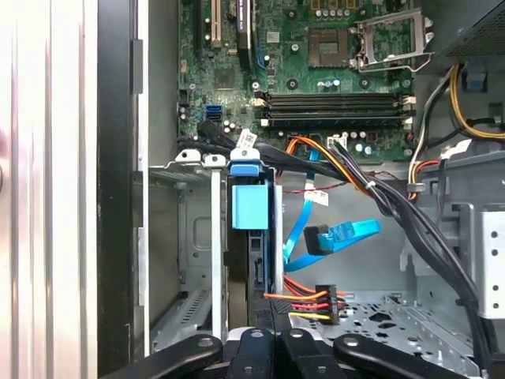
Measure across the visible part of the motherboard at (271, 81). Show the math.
True size ≈ 24.2 cm
Edges: (179, 81), (412, 81)
Size in pixels = 412 − 179 = 233 px
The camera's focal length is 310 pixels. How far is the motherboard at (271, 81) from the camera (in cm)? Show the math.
Distance = focal length × true size ÷ size in pixels = 310 × 24.2 ÷ 233 = 32.2 cm
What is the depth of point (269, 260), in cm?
19.6
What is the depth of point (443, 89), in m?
0.31
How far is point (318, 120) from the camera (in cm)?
29.4
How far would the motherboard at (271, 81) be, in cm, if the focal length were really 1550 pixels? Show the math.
Distance = focal length × true size ÷ size in pixels = 1550 × 24.2 ÷ 233 = 161.0 cm
